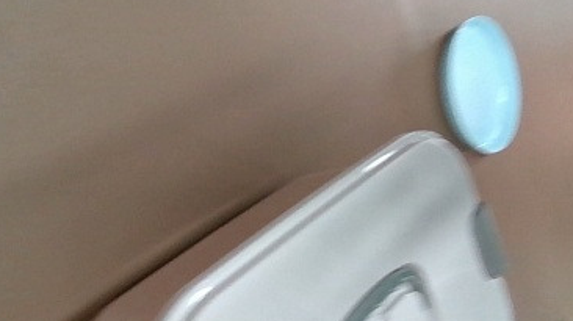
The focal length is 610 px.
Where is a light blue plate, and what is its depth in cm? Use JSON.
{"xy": [479, 71], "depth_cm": 81.0}
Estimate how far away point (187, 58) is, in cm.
50.5
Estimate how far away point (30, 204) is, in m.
0.41
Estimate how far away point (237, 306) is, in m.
0.33
